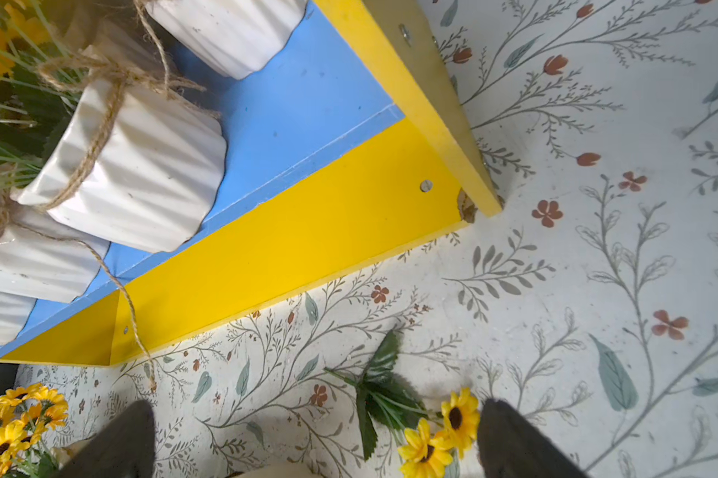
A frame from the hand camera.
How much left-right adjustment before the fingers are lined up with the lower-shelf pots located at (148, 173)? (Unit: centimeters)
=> About 9.0 cm left.
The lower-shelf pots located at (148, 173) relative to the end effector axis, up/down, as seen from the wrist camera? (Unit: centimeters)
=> Target offset 1.9 cm up.
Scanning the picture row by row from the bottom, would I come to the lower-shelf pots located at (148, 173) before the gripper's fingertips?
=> No.
